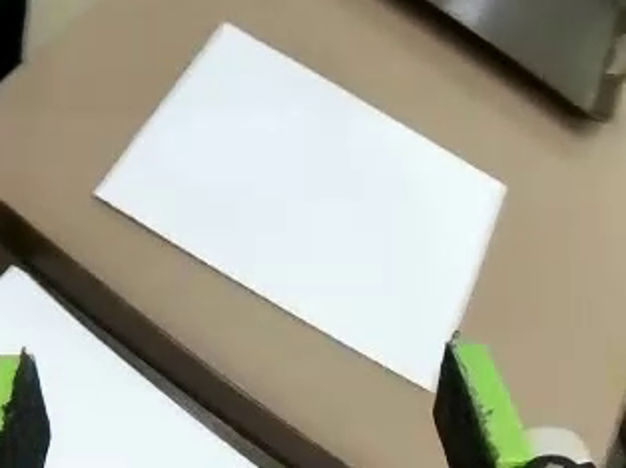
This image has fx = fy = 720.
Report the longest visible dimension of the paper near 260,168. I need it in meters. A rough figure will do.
0.30 meters
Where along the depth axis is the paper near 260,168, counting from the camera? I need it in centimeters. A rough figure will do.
58 centimeters
